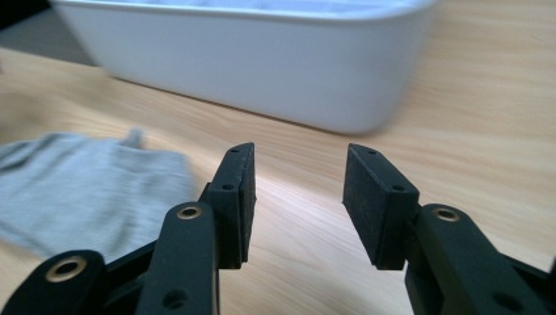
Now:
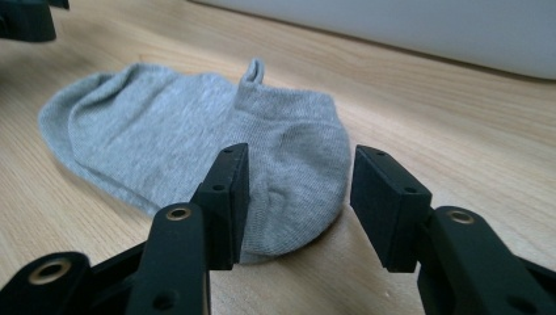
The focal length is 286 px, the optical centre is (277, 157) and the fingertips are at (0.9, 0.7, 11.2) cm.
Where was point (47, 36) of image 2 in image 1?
out of view
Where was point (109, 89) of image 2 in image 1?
[23, 154]
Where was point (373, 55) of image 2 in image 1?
[240, 119]
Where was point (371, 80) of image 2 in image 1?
[234, 139]
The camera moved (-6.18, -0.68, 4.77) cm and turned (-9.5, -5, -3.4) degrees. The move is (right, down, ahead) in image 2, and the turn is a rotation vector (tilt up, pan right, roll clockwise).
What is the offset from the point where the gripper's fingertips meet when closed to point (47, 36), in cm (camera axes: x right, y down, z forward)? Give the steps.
In image 1: out of view, so can't triangulate
Depth ≈ 16.6 cm
Right of the camera ≈ -13.5 cm
Down from the camera ≈ -7.1 cm
From the fingertips = (right, down, depth) − fingertips = (-13.5, -7.1, 16.6) − (0.9, 0.7, 11.2) = (-14.4, -7.8, 5.4) cm
If I closed now, would that point be between the fingertips? no
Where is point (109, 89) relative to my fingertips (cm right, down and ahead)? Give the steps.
In image 1: (23, 154)
Lens distortion: small
Without the rotation = (23, 154) rotated by (9.5, 5, 3.4) degrees = (62, 94)
Shift in x = 62 − 109 = -47 px
Pixels from centre = 62 − 277 = -215 px
Depth = (focal length × move right − pixels from centre × move ahead) ÷ shift = (286 × (-6.18) − (-215) × 4.77) ÷ (-47) = (-1767.48 − (-1025.55)) ÷ (-47) = -741.93 ÷ (-47) = 15.8 cm
Right of the camera = (x − centre x) × depth ÷ focal length = (109 − 277) × 15.8 ÷ 286 = -9.3 cm
Down from the camera = (y − centre y) × depth ÷ focal length = (89 − 157) × 15.8 ÷ 286 = -3.8 cm
From the fingertips = (right, down, depth) − fingertips = (-9.3, -3.8, 15.8) − (0.9, 0.7, 11.2) = (-10.2, -4.5, 4.6) cm
If I closed now, would that point be between the fingertips? no
